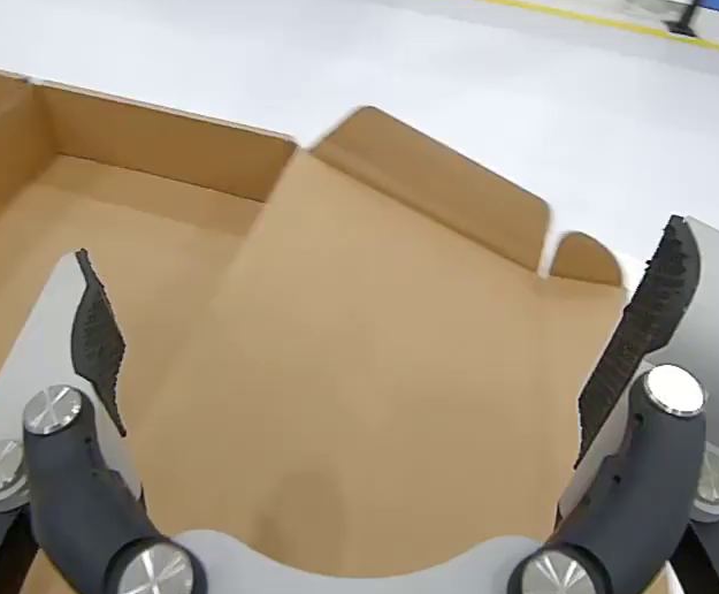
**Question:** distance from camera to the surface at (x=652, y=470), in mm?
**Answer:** 75 mm

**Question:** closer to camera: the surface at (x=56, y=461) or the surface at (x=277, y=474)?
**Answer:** the surface at (x=56, y=461)

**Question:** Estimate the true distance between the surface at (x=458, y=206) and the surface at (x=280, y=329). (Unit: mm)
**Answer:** 175 mm

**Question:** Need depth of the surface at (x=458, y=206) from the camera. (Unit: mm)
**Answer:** 410 mm

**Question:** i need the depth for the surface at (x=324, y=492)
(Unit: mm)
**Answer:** 274 mm

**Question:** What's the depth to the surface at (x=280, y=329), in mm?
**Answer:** 306 mm

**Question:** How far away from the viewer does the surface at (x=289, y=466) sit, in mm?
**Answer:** 275 mm

